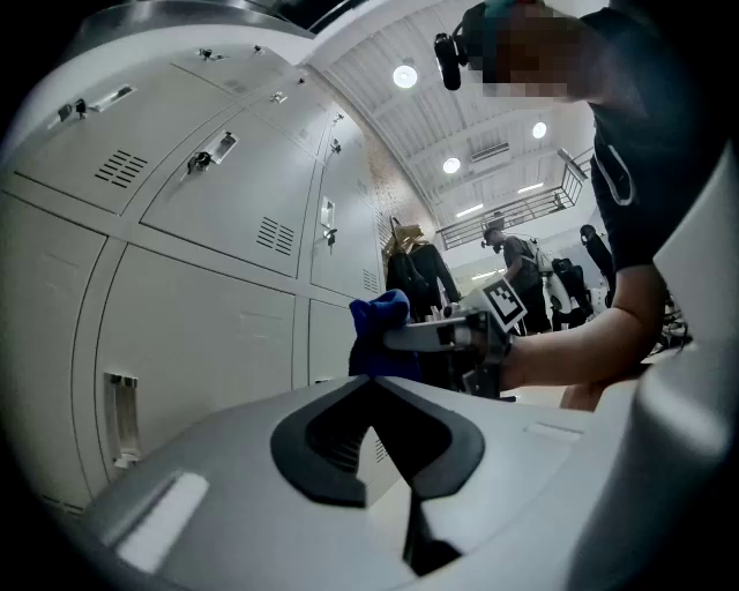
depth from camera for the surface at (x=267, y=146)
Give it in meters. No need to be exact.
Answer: about 0.3m
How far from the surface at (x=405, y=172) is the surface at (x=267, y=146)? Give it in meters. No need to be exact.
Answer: about 5.1m
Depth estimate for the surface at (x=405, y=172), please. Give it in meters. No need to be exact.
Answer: about 4.2m
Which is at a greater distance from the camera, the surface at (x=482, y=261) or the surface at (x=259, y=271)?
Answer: the surface at (x=482, y=261)
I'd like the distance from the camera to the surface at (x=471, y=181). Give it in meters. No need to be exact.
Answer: about 4.1m
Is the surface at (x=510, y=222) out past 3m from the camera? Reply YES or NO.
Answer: YES
